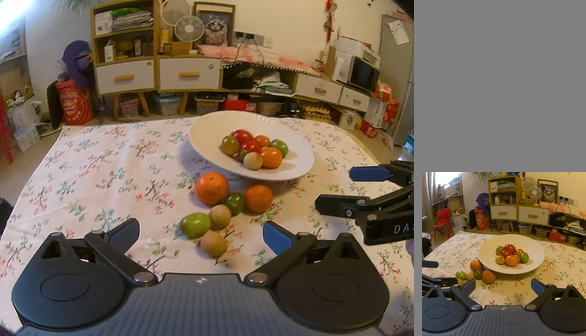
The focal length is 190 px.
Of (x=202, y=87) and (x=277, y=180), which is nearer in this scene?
(x=277, y=180)

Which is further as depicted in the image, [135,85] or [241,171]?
[135,85]

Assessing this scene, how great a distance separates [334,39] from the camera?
1046 millimetres

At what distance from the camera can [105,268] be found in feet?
0.198

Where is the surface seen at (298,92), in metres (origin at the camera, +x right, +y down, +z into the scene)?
(0.687, -0.598, 1.146)

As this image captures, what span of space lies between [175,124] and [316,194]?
316mm

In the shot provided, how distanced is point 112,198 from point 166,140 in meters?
0.160

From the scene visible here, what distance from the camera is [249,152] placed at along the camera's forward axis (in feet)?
0.931

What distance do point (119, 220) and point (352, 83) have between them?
5.864 feet

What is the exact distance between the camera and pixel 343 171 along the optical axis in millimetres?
306

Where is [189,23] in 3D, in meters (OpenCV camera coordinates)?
(-0.071, -0.957, 0.922)

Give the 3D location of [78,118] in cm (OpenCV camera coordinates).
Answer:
(-86.0, -41.3, 111.2)

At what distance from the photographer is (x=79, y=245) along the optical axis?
0.080 meters

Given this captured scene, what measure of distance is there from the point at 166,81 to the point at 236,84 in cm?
43.2

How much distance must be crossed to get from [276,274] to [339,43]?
6.209 feet

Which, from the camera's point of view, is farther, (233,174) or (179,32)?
(179,32)

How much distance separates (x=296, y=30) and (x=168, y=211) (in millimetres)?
1664

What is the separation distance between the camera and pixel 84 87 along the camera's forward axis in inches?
40.68

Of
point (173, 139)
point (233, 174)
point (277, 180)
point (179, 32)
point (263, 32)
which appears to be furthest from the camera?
point (263, 32)

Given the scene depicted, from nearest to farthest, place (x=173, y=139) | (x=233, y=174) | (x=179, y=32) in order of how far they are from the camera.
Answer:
1. (x=233, y=174)
2. (x=173, y=139)
3. (x=179, y=32)

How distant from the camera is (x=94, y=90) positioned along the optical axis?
1112 mm

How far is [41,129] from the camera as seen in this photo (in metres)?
1.032

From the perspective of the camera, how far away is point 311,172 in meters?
0.305
